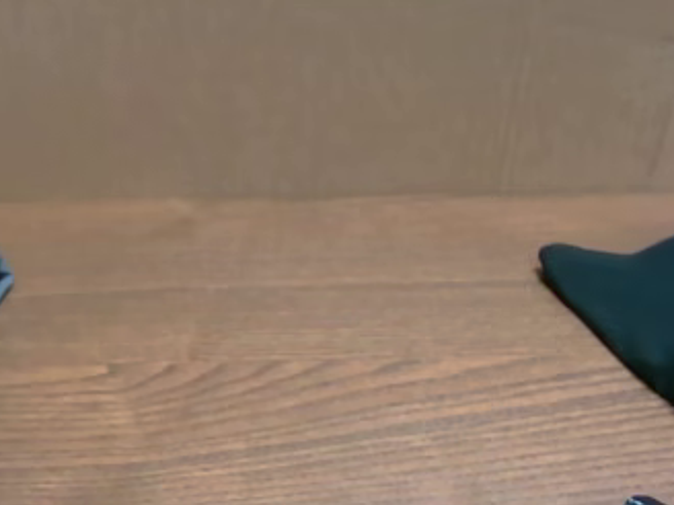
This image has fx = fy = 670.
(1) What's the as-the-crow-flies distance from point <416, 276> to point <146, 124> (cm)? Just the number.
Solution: 26.7
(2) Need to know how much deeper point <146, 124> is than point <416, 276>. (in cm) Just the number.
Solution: 7.8
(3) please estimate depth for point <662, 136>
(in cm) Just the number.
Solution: 62.6
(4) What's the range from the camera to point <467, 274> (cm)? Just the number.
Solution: 49.9
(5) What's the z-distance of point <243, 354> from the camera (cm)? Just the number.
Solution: 40.3
